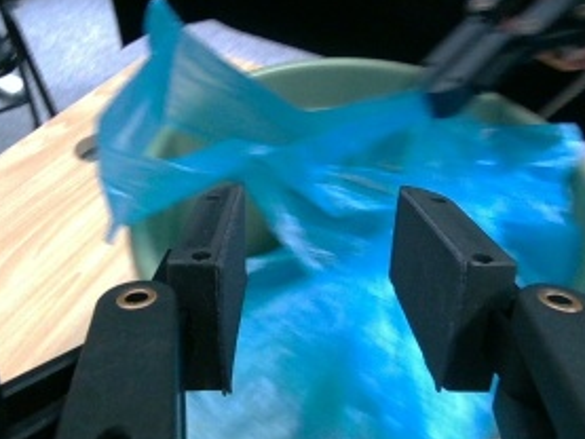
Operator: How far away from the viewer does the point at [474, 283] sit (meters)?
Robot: Roughly 0.076 m
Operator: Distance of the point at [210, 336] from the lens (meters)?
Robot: Roughly 0.078 m
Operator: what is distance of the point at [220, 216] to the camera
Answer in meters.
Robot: Roughly 0.091 m
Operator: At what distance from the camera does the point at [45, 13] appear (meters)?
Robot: Roughly 1.993 m
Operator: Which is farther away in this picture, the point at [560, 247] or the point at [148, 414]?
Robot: The point at [560, 247]
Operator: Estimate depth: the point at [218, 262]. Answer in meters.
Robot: Roughly 0.075 m
